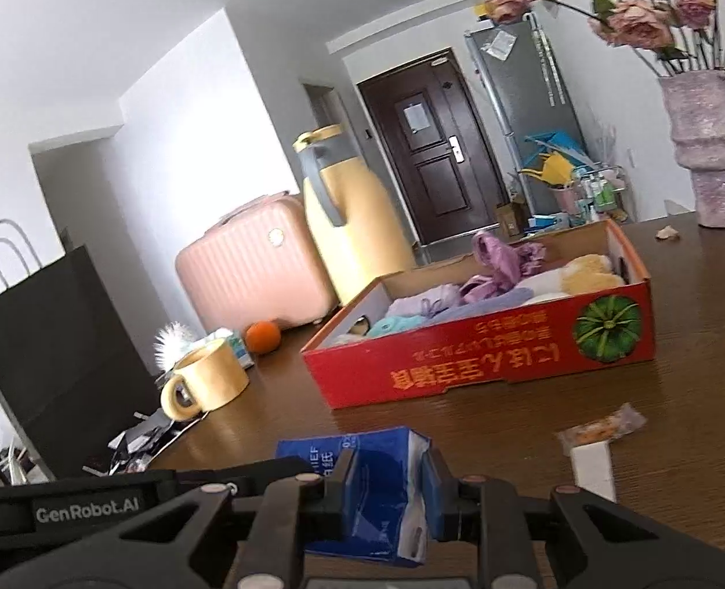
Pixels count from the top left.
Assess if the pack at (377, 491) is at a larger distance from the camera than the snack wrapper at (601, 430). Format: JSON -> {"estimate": false}
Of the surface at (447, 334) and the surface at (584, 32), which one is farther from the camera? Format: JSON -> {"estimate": "surface at (584, 32)"}
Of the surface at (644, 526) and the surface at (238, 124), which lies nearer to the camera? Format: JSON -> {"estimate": "surface at (644, 526)"}
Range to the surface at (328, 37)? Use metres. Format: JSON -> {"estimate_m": 4.17}
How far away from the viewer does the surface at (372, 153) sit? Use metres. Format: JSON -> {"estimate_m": 4.60}
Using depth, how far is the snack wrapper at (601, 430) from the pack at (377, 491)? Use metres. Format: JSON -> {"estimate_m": 0.19}
